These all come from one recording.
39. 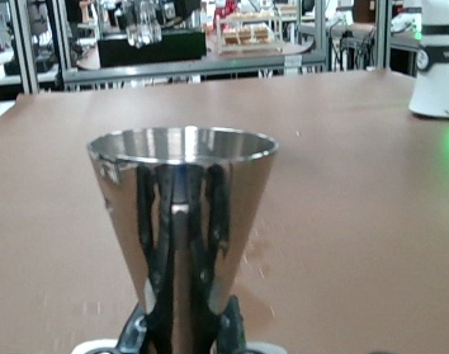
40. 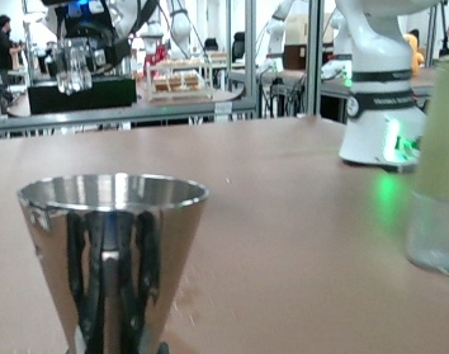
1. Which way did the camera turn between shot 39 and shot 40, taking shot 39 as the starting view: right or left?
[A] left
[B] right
B
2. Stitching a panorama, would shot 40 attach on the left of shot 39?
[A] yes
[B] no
B
